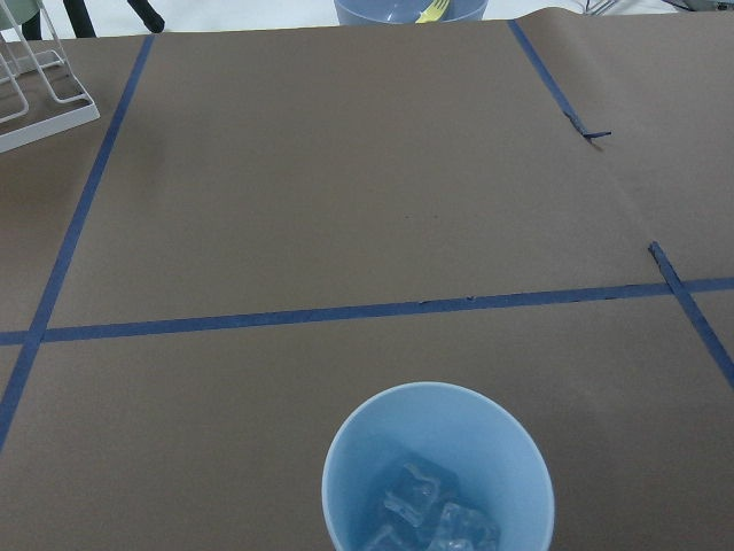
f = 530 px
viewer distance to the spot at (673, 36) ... 57.3cm
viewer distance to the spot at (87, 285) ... 34.6cm
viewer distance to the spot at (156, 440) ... 27.8cm
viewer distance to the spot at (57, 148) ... 44.2cm
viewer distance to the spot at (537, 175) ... 41.8cm
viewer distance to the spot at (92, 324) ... 32.6cm
